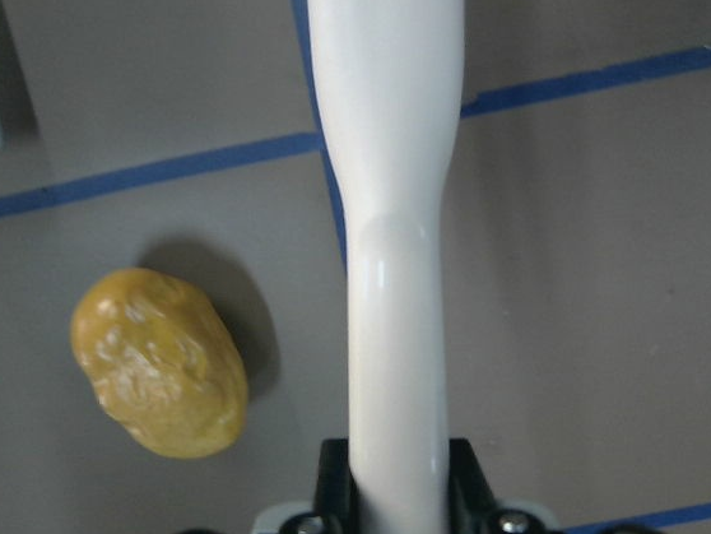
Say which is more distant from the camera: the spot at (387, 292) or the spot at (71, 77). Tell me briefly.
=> The spot at (71, 77) is deeper.
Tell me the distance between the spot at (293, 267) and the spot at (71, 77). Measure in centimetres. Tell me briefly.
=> It's about 13.4cm.
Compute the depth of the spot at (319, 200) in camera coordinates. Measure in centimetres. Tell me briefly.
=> Approximately 28.2cm.
